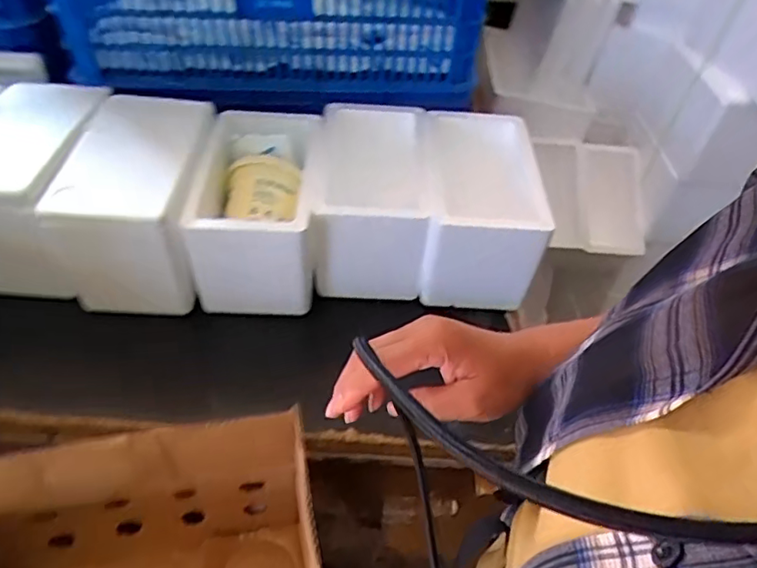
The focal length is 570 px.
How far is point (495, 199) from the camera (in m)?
0.727
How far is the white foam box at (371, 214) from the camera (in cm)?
80.0
